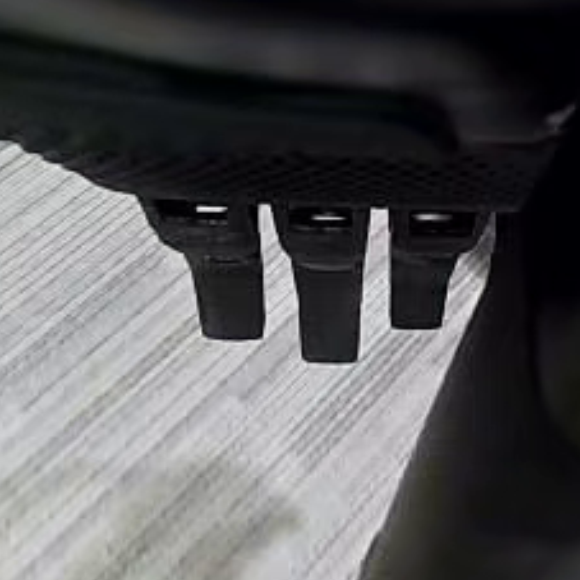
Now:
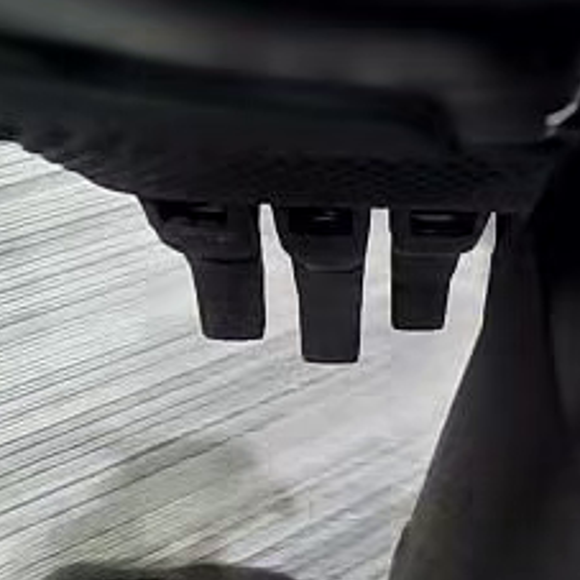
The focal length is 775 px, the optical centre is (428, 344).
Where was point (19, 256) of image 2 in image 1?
[148, 542]
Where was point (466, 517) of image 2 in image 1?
on the gripper
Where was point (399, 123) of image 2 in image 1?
on the gripper
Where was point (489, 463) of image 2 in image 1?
on the gripper
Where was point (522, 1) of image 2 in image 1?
on the gripper
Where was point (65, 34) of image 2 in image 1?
on the gripper
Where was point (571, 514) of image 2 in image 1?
on the gripper
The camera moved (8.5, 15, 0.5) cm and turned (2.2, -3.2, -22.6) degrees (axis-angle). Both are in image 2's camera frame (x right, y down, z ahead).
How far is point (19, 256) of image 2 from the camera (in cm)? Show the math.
In image 1: (148, 542)
Lens distortion: small
Without the rotation = (148, 542) rotated by (-2.2, 3.2, 22.6) degrees = (134, 455)
Parallax in y = 455 - 256 = 199 px
Pixels from centre = 455 - 344 = 111 px
Depth = (focal length * move down - pixels from centre * move ahead) / parallax = (775 * 15 - 111 * 0.5) / 199 = (11625 - 55.5) / 199 = 11569.5 / 199 = 58.1 cm
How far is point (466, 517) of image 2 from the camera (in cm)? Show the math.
In image 1: it moves with the camera, so can't triangulate
Depth by eye: about 7.4 cm
